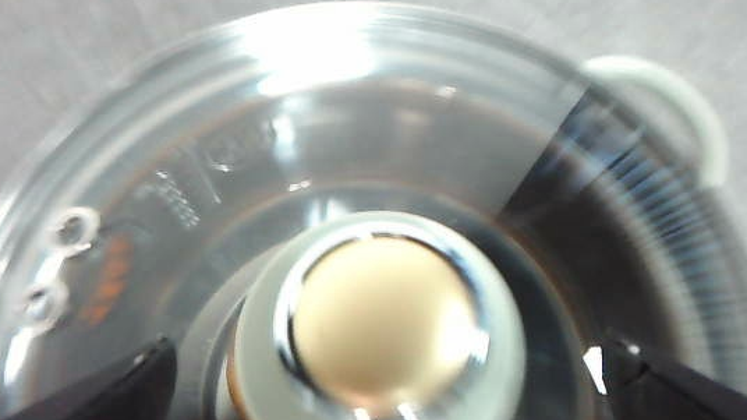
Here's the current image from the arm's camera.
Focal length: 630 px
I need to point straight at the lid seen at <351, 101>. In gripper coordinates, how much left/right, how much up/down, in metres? You'd move 0.014 m left and 0.034 m up.
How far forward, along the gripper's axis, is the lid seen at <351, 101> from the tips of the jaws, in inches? Still 4.6 in.
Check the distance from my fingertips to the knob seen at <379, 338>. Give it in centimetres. roughly 0.5 cm
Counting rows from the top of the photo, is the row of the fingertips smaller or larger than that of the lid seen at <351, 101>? The row number is larger for the fingertips.
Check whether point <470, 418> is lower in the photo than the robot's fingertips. Yes.
